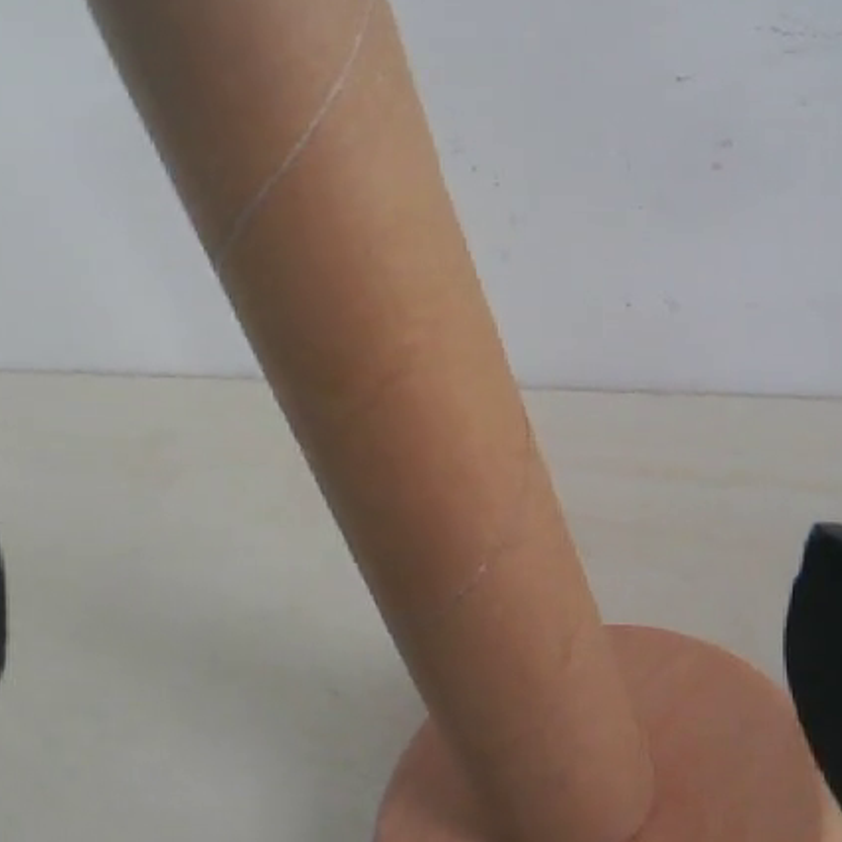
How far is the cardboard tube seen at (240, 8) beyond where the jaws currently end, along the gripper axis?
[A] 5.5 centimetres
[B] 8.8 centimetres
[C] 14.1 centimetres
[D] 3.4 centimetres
[A] 5.5 centimetres
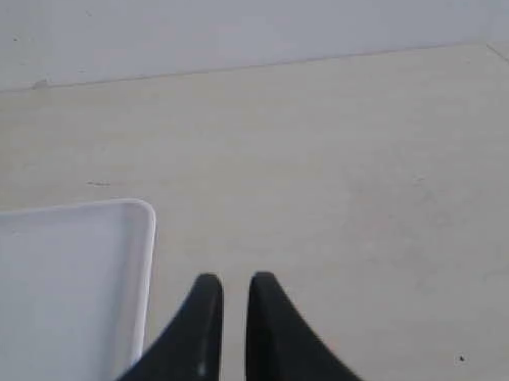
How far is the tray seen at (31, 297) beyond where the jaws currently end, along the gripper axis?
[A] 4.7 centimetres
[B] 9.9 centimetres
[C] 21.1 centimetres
[C] 21.1 centimetres
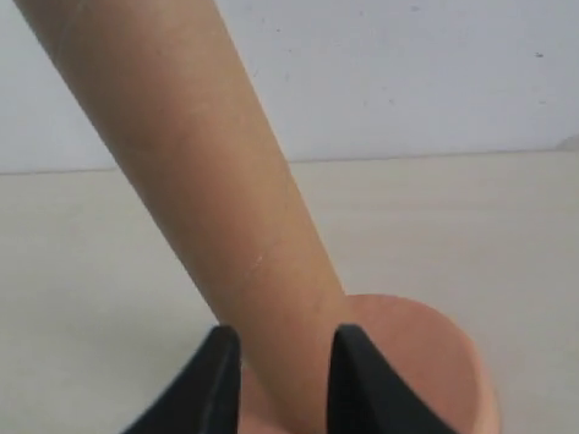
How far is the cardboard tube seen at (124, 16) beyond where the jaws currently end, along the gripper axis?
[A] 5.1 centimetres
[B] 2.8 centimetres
[A] 5.1 centimetres
